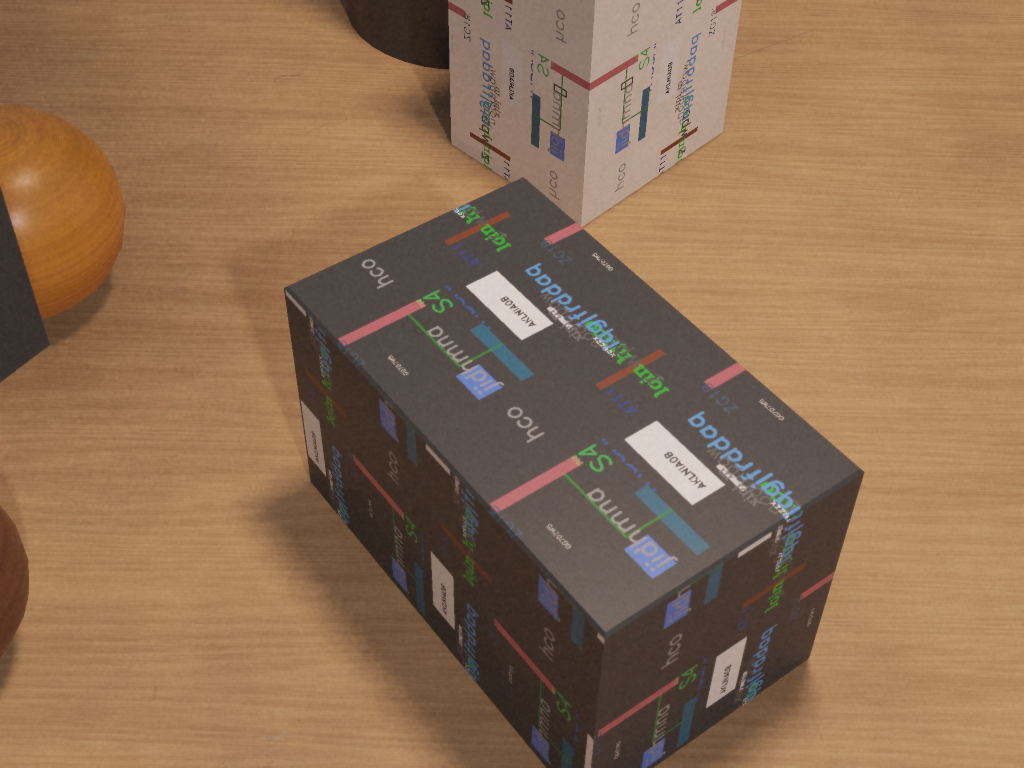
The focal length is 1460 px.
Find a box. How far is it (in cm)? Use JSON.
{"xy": [567, 478], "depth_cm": 30.3}
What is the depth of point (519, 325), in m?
0.333
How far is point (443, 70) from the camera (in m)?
0.524
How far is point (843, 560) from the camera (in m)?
0.380
